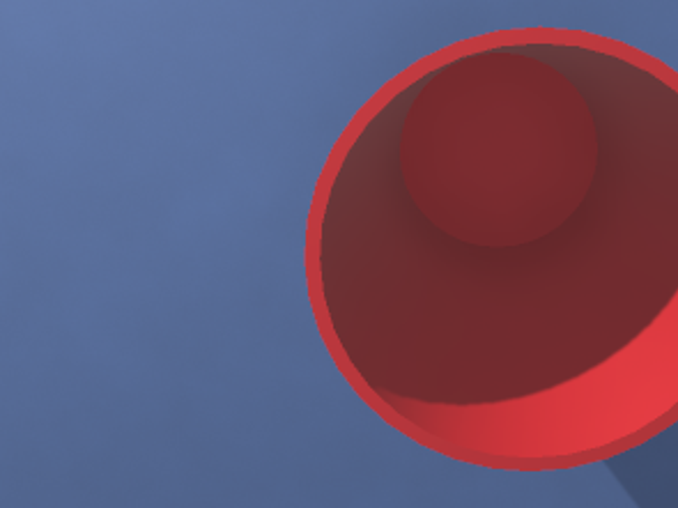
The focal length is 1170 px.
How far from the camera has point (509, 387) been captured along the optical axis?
0.262 m

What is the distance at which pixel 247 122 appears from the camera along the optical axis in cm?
33.7

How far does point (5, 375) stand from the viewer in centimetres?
36.3

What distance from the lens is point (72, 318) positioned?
0.357m

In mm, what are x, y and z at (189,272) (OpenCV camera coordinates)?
(-44, 5, 350)

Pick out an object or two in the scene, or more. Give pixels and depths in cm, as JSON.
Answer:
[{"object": "cup", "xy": [534, 249], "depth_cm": 33.1}]

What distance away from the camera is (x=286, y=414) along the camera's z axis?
0.361 metres

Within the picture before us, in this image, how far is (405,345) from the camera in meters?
0.261

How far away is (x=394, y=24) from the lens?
0.326 m

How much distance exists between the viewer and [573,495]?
362 mm
